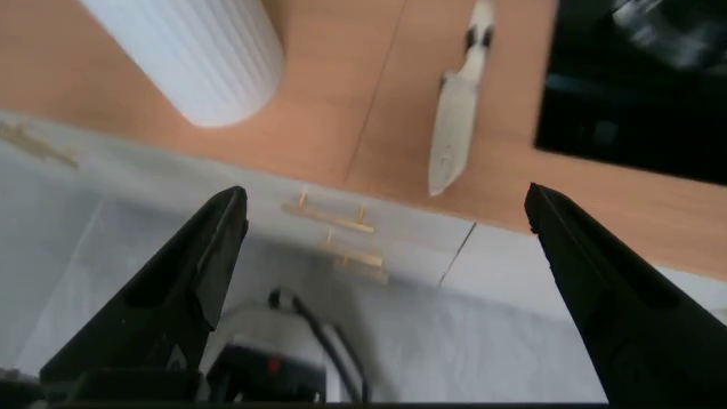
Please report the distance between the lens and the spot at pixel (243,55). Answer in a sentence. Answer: The camera sees the spot at pixel (243,55) at a depth of 39.1 cm.
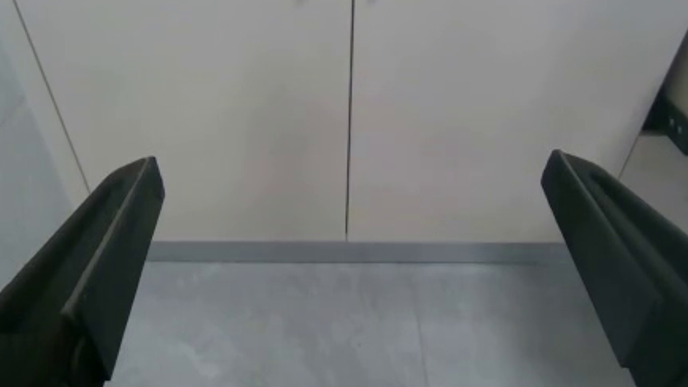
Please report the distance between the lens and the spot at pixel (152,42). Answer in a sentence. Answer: The camera sees the spot at pixel (152,42) at a depth of 63.8 cm.
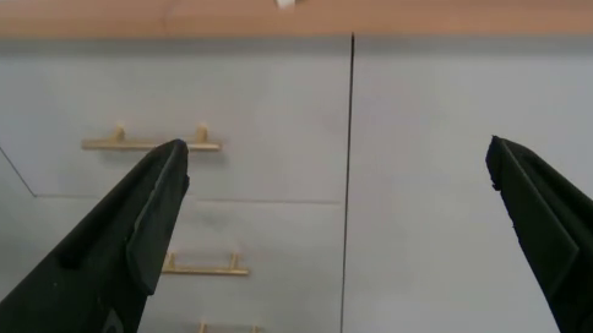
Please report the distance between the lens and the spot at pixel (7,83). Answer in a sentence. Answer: The camera sees the spot at pixel (7,83) at a depth of 39.4 cm.
